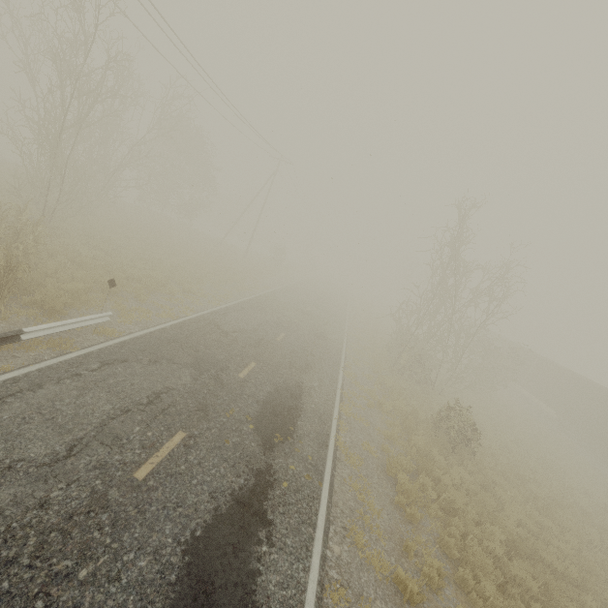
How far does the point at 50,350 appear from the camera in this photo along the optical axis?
26.1ft

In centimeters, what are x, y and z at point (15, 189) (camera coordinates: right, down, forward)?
(-1269, -505, 1372)

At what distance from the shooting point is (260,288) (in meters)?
25.8

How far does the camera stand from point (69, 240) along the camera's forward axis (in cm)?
1492

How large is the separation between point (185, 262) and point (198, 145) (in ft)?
58.6

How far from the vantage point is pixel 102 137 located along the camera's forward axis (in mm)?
20650

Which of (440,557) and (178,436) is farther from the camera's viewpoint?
(440,557)

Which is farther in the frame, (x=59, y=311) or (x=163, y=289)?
(x=163, y=289)

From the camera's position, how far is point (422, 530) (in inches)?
324

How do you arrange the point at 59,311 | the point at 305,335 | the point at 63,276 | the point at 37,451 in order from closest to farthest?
the point at 37,451 < the point at 59,311 < the point at 63,276 < the point at 305,335

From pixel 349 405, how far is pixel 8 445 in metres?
10.3

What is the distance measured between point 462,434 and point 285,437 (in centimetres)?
934

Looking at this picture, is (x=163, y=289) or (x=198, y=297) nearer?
(x=163, y=289)

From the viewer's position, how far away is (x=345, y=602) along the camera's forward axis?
218 inches

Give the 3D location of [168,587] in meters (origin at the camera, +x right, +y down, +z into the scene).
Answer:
(-1.90, 3.99, 4.39)

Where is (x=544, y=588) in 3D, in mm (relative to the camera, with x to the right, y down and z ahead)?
(6220, 7347, 7988)

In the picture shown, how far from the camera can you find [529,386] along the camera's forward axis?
31.9 meters

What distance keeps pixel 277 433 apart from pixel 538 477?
1443cm

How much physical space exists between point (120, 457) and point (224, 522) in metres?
2.28

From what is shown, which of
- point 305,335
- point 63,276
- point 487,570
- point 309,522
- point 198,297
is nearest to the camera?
point 309,522

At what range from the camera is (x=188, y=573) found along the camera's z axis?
4647 mm

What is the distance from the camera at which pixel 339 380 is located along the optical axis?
586 inches
